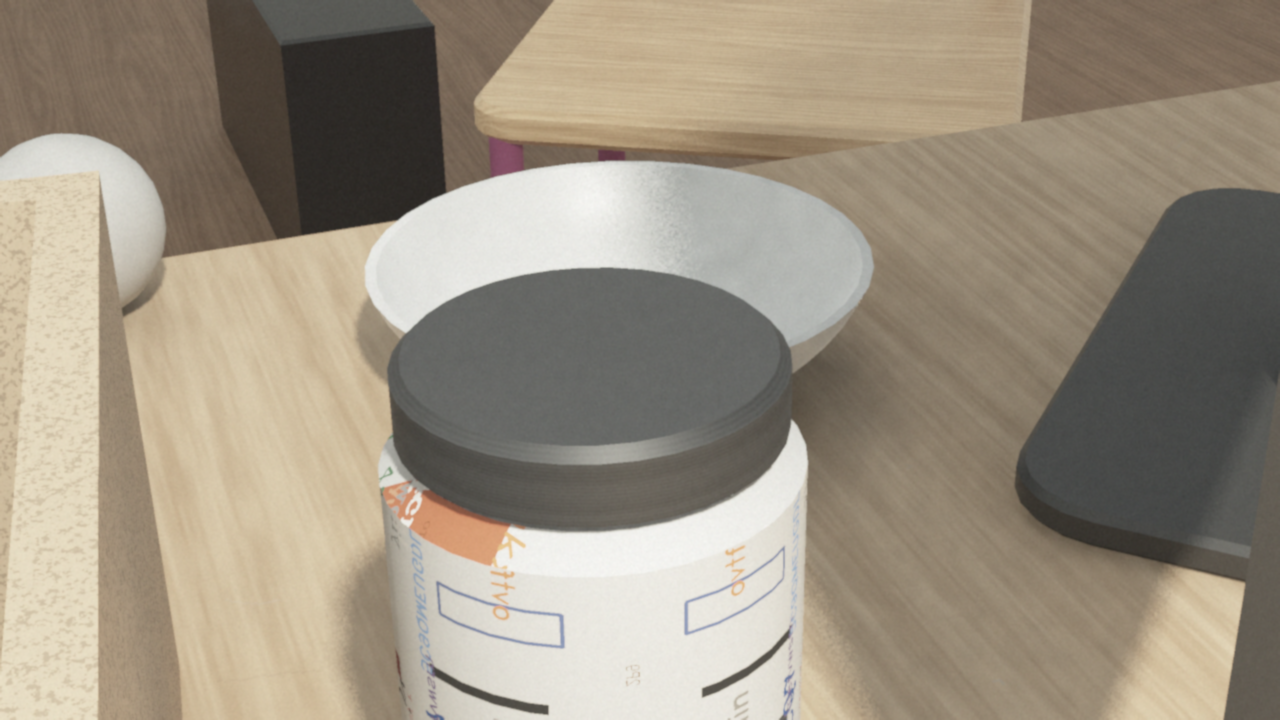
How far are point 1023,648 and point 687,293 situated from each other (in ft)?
0.496

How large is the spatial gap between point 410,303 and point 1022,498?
181mm

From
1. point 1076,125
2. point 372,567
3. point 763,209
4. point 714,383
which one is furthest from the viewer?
point 1076,125

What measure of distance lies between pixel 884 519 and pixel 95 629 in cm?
27.1

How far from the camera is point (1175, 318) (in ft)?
1.799

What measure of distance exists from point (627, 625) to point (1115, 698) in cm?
16.4

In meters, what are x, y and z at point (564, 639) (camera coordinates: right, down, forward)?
(-0.012, 0.043, 0.290)

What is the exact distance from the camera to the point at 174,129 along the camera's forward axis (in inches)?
108.86

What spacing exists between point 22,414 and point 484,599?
0.246ft

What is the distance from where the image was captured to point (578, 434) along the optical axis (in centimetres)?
28.3

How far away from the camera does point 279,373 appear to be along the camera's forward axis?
21.61 inches

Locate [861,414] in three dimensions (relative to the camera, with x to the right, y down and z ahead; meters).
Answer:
(0.061, 0.015, 0.522)

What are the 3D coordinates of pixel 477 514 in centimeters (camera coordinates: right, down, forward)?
(-2.5, 2.4, 29.2)

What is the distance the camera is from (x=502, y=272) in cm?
57.6

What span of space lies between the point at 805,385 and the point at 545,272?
21.6cm

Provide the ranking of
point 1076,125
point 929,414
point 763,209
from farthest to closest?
1. point 1076,125
2. point 763,209
3. point 929,414

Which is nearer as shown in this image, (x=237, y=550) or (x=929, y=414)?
(x=237, y=550)

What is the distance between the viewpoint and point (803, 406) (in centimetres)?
52.7

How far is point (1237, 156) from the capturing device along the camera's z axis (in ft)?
2.236

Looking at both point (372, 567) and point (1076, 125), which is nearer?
point (372, 567)

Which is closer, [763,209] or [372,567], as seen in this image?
[372,567]

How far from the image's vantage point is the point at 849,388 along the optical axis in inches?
21.08

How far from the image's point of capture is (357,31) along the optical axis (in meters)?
2.117
